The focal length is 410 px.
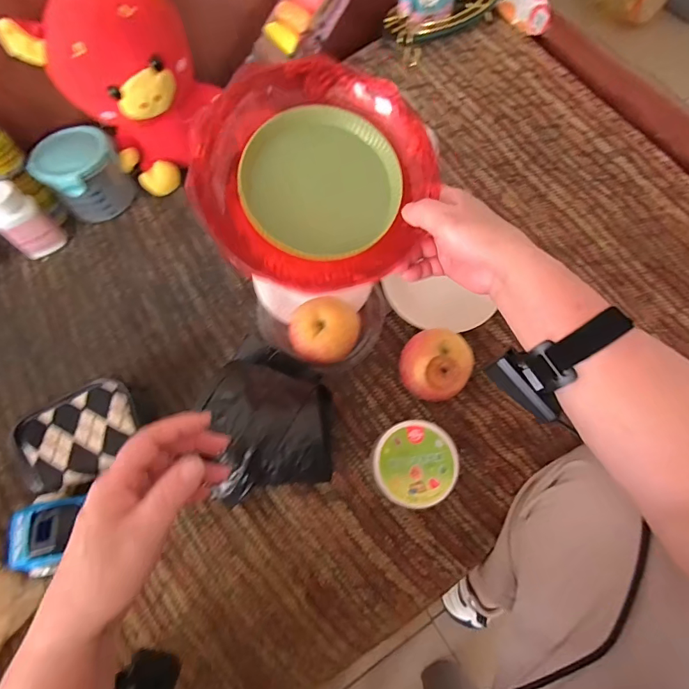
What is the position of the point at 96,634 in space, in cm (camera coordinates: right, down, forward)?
(-14.4, 16.9, 23.9)

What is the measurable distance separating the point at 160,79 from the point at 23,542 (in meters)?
0.507

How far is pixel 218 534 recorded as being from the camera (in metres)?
0.432

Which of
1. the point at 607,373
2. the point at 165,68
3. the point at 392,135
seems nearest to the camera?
the point at 607,373

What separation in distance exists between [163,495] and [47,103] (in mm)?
592

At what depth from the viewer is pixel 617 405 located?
28.0 centimetres

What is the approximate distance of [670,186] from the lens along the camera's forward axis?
525 millimetres

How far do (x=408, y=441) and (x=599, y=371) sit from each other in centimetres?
18.5

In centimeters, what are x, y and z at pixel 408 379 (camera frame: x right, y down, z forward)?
(7.0, 3.8, 45.4)

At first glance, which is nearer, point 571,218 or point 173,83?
point 173,83

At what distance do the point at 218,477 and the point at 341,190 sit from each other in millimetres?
284

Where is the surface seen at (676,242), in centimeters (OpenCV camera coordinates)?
(41.0, -12.6, 50.9)

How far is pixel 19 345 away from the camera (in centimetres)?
51.4

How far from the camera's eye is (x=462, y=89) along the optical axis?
603mm

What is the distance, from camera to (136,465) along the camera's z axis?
27.7cm

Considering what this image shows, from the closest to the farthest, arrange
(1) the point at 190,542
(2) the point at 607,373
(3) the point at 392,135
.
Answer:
(2) the point at 607,373 < (3) the point at 392,135 < (1) the point at 190,542

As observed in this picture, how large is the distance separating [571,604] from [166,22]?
2.331ft

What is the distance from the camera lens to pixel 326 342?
1.465ft

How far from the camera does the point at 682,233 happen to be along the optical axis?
20.08 inches

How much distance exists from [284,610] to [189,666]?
10.0cm

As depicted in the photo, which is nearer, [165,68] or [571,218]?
[165,68]

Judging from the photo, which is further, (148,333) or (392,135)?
(148,333)

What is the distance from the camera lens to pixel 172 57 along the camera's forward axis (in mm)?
489
